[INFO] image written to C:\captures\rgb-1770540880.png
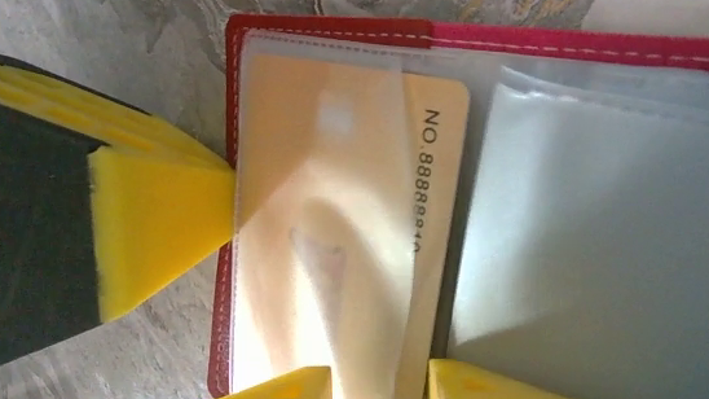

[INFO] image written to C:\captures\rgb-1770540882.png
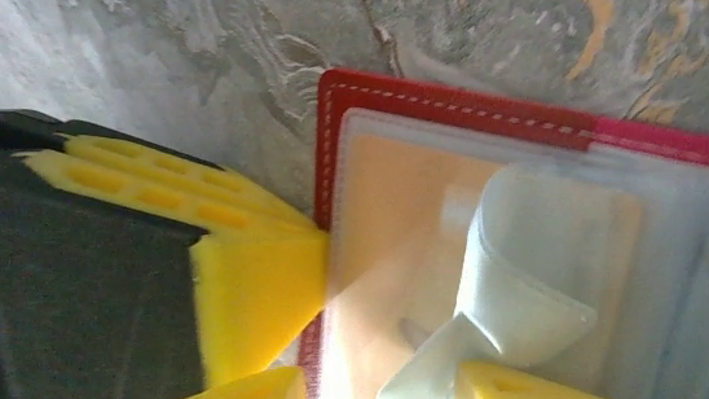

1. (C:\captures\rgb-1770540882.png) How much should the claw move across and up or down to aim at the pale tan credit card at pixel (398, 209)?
4 millimeters to the right / 26 millimeters up
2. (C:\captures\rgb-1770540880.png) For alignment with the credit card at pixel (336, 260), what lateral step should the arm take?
9 millimeters to the left
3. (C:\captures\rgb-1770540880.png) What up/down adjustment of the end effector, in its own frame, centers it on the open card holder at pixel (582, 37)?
61 millimeters up
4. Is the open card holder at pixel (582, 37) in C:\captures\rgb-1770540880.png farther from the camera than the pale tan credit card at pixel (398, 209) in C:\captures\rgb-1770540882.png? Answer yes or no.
No
